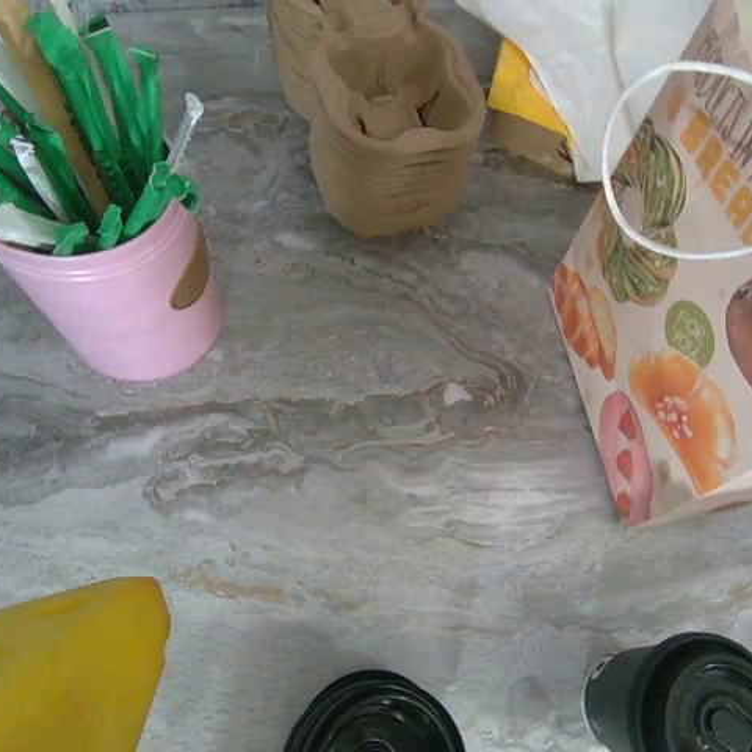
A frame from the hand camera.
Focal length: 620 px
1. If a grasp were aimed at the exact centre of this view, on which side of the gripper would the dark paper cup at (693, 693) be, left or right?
right
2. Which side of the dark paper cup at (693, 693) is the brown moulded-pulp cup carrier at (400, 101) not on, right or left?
right
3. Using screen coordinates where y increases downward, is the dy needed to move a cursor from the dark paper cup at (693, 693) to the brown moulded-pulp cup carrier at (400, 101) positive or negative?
negative
